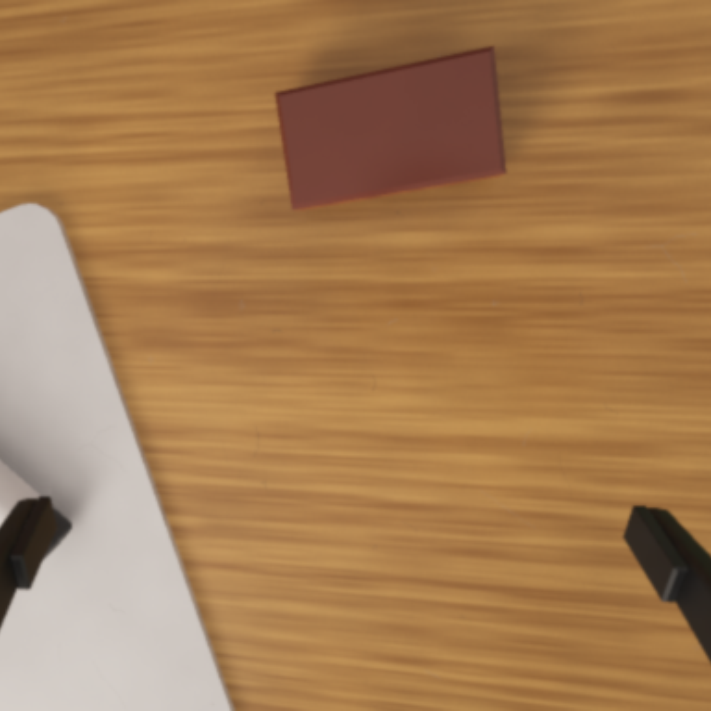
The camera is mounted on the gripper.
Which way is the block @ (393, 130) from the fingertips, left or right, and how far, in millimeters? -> Should be 16 mm right.
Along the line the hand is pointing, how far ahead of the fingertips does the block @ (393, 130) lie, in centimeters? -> 7.9 cm or so.
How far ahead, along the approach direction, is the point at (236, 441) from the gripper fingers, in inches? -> The point at (236, 441) is 3.2 in ahead.
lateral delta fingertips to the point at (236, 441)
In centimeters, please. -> Probably 2.6 cm left.
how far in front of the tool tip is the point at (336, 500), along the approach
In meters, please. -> Roughly 0.069 m ahead of the tips.
